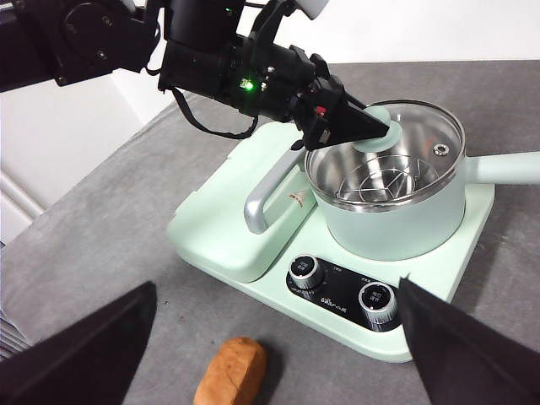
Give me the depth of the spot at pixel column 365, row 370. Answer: Estimated at 38.6 centimeters.
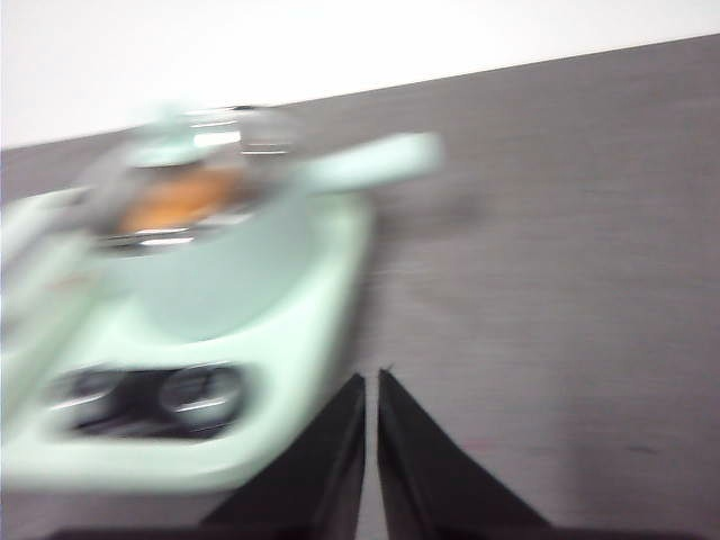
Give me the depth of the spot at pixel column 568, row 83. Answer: Estimated at 60.5 centimeters.
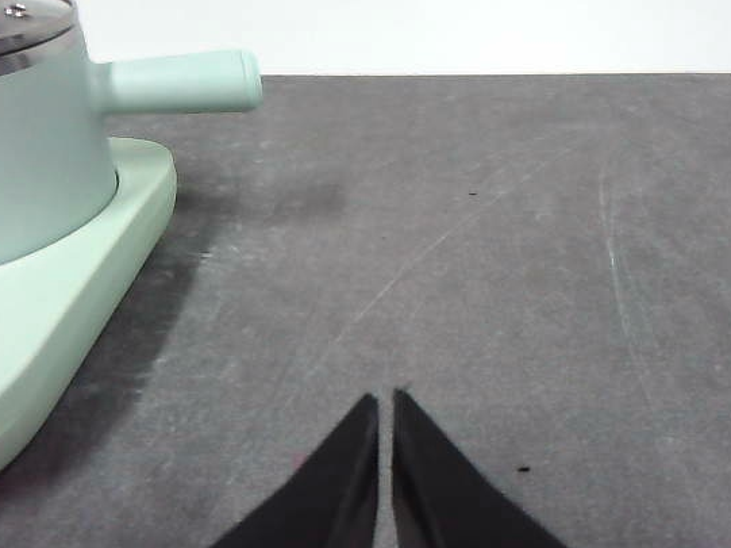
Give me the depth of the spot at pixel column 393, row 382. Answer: Estimated at 29.0 centimeters.
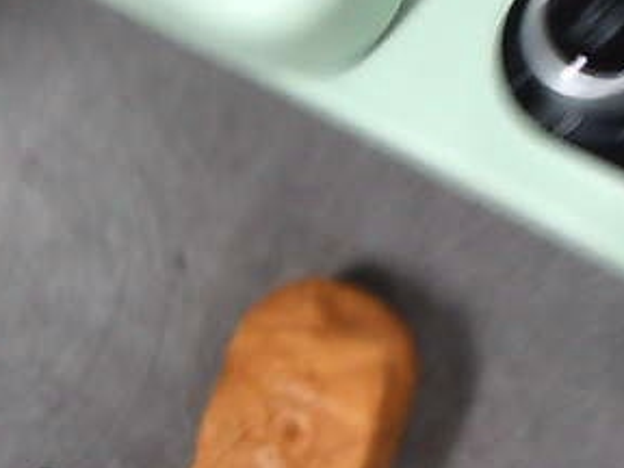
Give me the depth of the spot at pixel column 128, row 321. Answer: Estimated at 32.1 centimeters.
